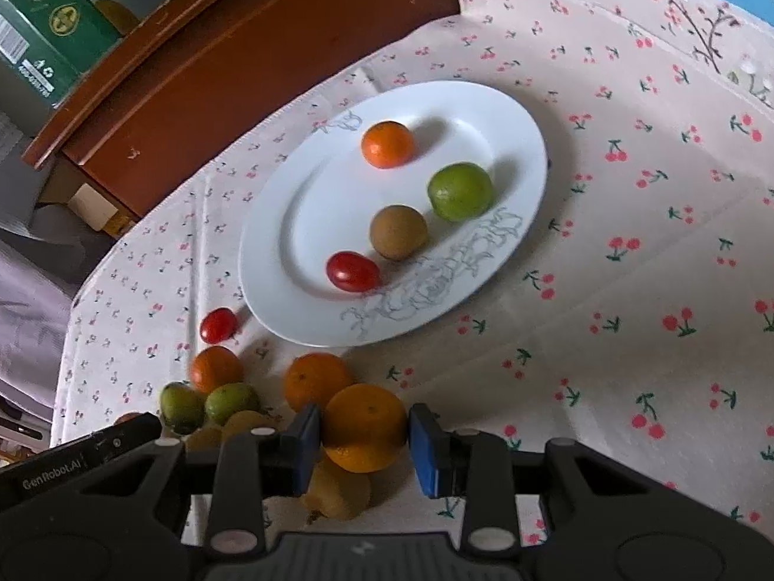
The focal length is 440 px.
the white plate located at (316, 207) vs the green fruit located at (461, 188) farther ... the white plate
Distance (the white plate located at (316, 207), the green fruit located at (461, 188)) ... 0.118 meters
Distance (the orange located at (366, 419), the red tomato located at (349, 271)) ... 0.103 meters
nearest pick (the red tomato located at (349, 271), the orange located at (366, 419)) ... the orange
required jaw opening for the red tomato located at (349, 271) ... 0.028 meters
gripper opening for the green fruit located at (461, 188) ... 0.032 meters
